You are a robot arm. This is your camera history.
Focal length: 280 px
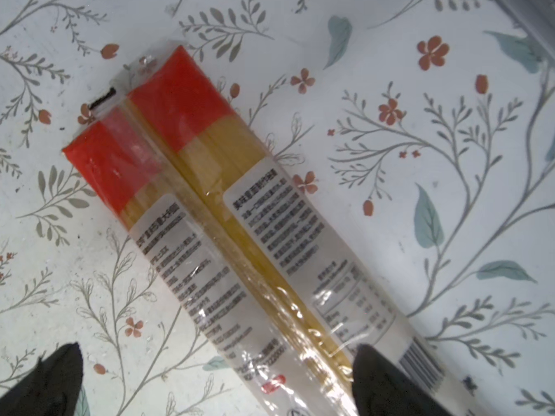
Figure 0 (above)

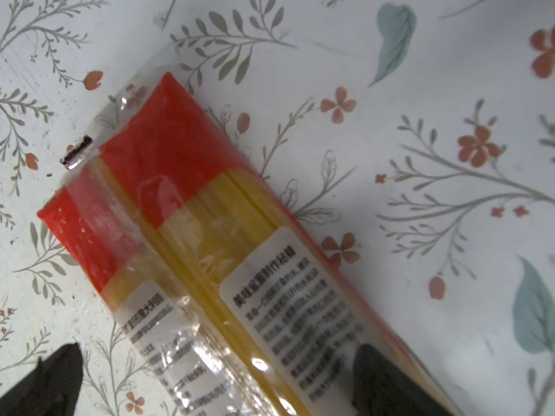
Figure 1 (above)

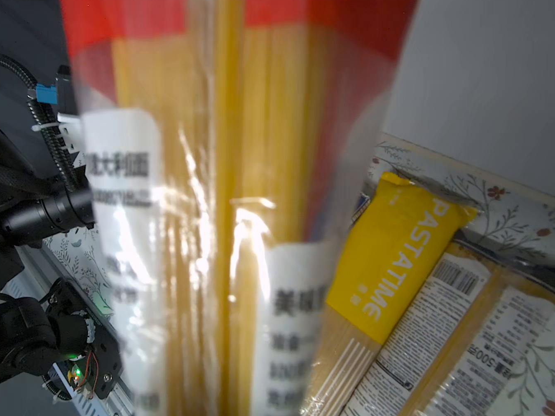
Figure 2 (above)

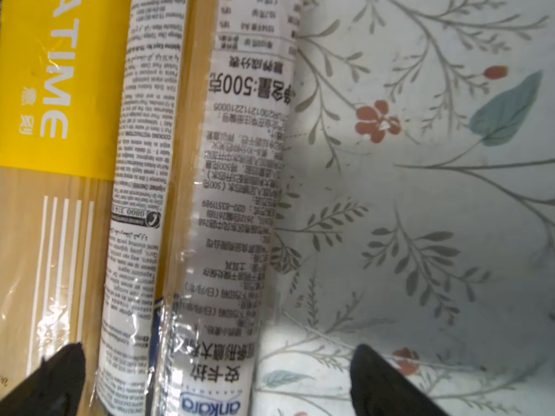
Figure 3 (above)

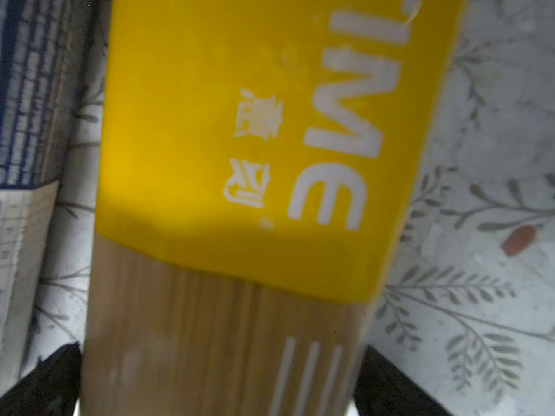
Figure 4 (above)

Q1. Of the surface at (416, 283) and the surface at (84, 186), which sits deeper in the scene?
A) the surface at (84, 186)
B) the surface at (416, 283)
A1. B)

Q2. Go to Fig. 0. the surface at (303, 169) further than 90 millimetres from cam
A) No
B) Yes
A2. B)

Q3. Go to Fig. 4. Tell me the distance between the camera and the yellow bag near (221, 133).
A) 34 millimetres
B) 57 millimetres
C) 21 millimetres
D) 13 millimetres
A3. B)

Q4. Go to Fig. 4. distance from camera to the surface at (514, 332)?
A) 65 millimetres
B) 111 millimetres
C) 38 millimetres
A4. B)

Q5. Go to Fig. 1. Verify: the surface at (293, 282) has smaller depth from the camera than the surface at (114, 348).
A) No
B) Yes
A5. B)

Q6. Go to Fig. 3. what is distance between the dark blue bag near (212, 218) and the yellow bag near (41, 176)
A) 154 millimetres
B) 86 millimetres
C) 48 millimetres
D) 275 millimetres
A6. B)

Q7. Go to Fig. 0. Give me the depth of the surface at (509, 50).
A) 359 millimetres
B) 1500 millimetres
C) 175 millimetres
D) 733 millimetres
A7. C)

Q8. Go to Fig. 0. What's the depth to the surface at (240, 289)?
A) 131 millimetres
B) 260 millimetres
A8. A)

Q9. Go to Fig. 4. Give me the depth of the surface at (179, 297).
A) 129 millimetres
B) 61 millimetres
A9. B)

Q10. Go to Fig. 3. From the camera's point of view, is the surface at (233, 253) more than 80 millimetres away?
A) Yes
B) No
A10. A)

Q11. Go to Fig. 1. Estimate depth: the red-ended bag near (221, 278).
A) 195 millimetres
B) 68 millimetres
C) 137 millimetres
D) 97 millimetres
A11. D)

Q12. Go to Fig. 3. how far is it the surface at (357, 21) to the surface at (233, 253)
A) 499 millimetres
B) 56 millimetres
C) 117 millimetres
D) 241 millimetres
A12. C)

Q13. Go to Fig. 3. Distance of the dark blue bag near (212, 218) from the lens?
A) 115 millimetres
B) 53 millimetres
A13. A)

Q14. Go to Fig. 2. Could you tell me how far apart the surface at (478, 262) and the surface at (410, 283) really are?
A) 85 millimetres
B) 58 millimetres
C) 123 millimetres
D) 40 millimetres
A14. B)

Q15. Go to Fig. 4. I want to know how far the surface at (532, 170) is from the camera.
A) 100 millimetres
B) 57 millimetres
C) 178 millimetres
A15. A)

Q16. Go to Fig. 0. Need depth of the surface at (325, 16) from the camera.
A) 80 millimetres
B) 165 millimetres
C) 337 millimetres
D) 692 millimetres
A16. B)

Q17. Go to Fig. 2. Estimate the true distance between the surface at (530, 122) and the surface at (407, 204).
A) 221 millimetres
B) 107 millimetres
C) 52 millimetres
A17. B)

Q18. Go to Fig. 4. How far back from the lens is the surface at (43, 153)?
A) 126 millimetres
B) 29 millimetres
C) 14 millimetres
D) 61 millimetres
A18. D)

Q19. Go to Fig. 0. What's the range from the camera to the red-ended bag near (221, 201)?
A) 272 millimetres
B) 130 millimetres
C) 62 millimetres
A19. B)

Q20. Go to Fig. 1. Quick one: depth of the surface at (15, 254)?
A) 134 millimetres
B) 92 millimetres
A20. A)

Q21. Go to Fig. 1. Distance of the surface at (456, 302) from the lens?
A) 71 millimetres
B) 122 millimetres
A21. B)

